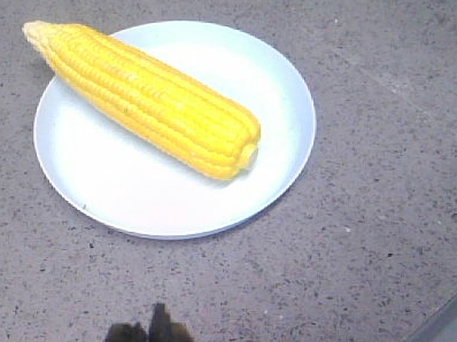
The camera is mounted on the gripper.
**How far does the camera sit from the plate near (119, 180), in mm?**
Around 365 millimeters

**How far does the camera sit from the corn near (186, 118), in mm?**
Around 331 millimeters

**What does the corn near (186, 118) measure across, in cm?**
Around 4.5 centimeters

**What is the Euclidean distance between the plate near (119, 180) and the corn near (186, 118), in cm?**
Around 6.3 centimeters

